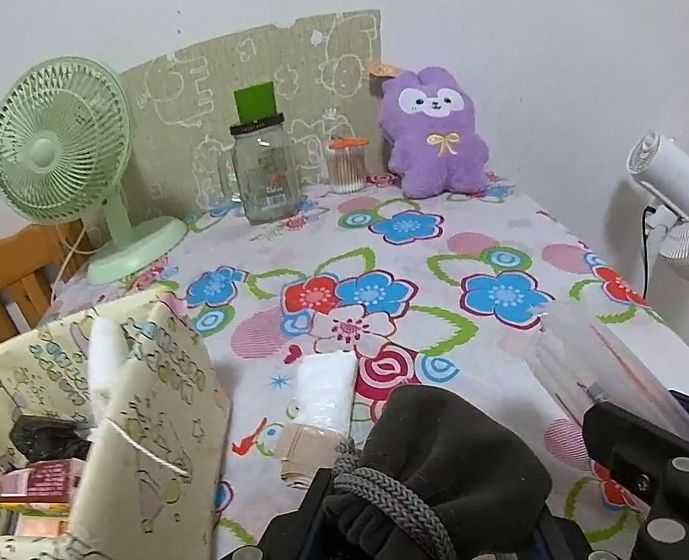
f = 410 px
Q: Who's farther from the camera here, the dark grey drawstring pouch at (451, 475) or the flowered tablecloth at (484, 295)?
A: The flowered tablecloth is the more distant one.
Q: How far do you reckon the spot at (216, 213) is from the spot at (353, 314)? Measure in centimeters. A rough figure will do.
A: Best guess: 42 centimeters.
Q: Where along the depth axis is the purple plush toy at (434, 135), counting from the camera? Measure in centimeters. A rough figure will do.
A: It's 52 centimeters away.
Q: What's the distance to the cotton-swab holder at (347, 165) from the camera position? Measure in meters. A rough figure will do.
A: Somewhere near 0.59 meters.
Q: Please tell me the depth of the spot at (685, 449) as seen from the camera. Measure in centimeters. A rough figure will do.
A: The depth is 6 centimeters.
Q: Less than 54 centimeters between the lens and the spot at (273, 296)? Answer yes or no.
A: yes
